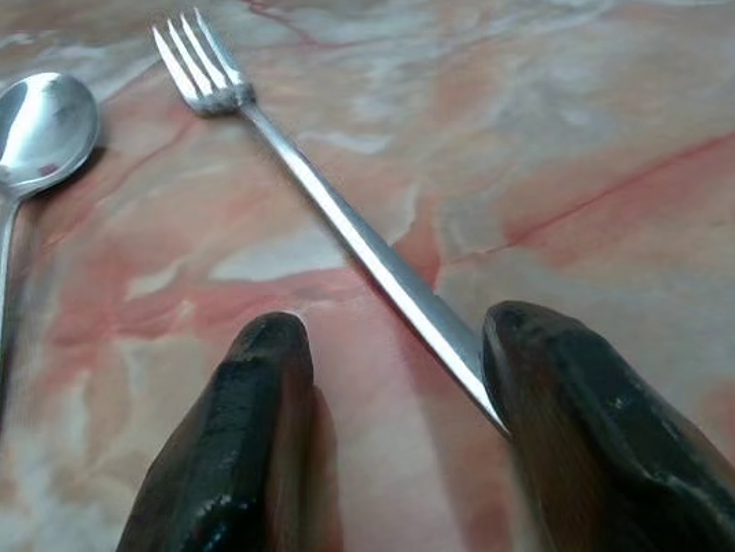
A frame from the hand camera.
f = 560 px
(1) what is distance of the surface at (24, 206) to the camera
Measure in mm. Leave out the unit.
Solution: 173
(2) Determine the distance from the surface at (509, 330) to the surface at (677, 273). Measure in mm. Leave out the unit.
Solution: 50
(3) the surface at (677, 273) or the surface at (559, 102) nearer to camera
Solution: surface at (677, 273)
(4) Please compute the straight-line distance between the surface at (324, 169) and the surface at (559, 102). Measure in mm. Leave out the unit.
Solution: 78
(5) How far is the surface at (24, 206) located from the surface at (55, 214)? Measure in mm. Leave out the unit.
Solution: 15
(6) How far is the surface at (509, 330) from me, looking through this camera? Measure in mm. Leave out the unit.
Solution: 99
(7) How far is the surface at (324, 169) from where the picture was taken? Measure in mm. Leave out the unit.
Solution: 167
(8) Does the surface at (55, 214) lie beyond 90 millimeters of the camera?
Solution: yes
